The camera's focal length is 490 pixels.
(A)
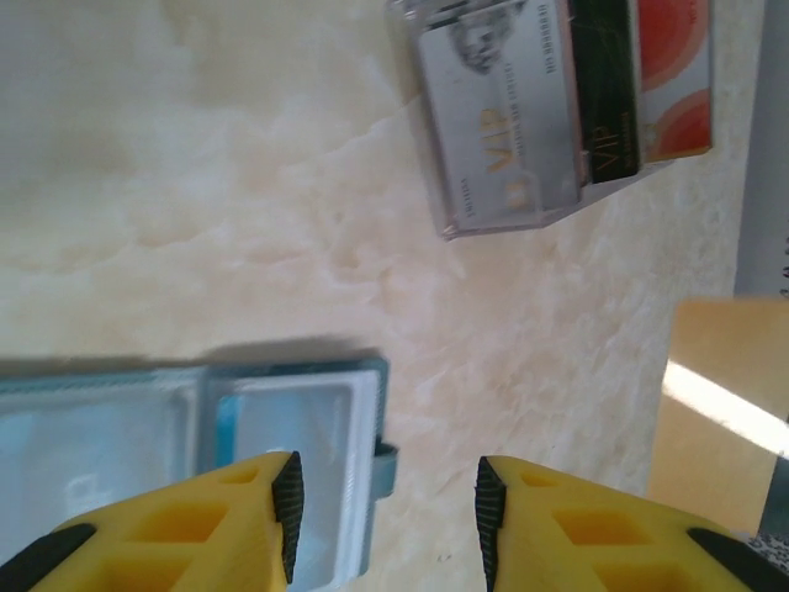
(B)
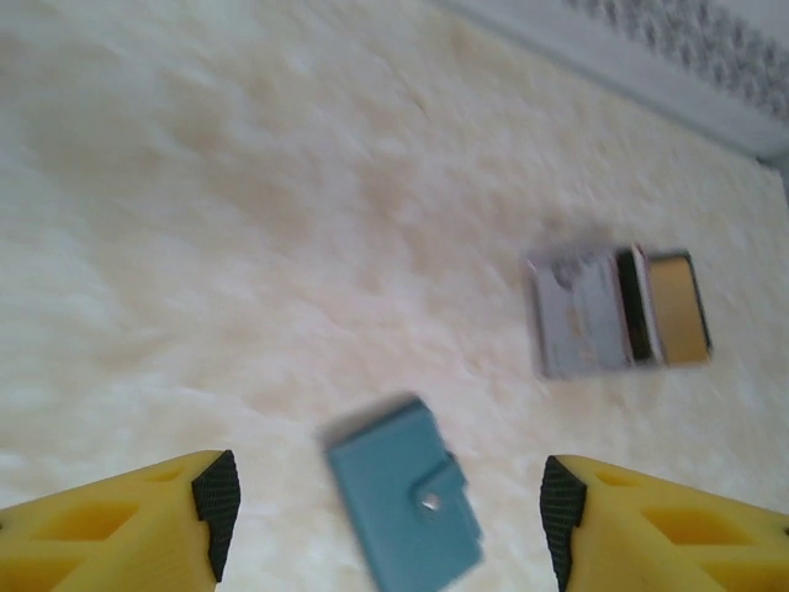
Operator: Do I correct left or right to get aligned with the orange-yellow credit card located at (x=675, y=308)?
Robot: right
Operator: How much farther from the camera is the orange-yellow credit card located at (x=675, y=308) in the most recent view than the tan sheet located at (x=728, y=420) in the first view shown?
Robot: 239mm
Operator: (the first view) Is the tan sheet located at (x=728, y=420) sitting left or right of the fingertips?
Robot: right
